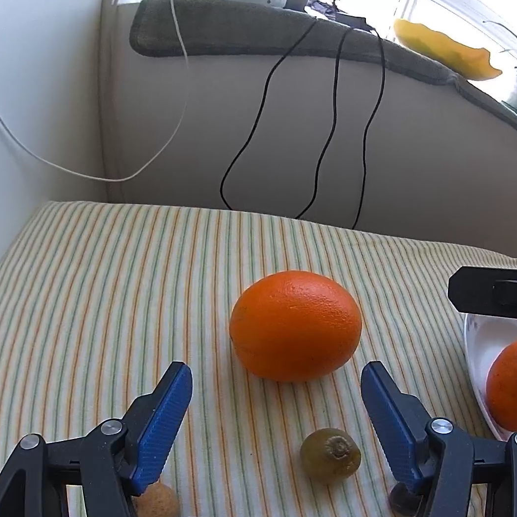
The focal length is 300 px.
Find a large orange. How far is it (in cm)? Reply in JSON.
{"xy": [294, 327], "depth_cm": 15.1}
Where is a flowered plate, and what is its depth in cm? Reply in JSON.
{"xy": [477, 353], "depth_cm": 21.3}
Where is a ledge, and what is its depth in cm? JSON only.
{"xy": [282, 42], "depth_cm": 27.0}
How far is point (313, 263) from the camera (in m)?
0.249
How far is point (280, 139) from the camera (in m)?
0.362
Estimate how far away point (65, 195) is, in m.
0.282
